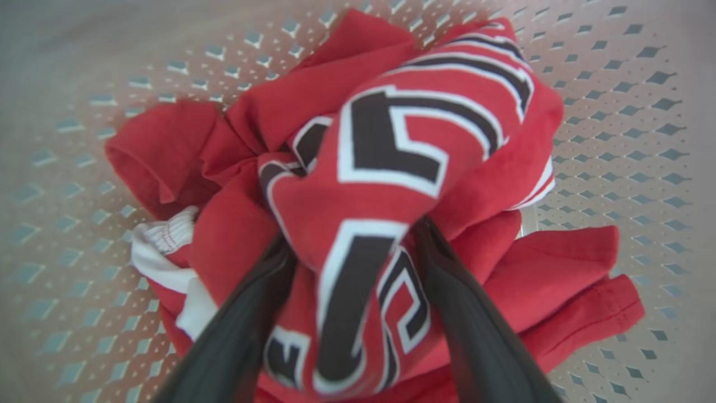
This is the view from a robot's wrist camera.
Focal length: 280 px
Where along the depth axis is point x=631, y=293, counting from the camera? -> It's roughly 4.9 inches from the lens.
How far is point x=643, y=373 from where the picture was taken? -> 5.5 inches, roughly.
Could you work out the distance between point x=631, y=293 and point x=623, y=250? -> ~2.0 inches
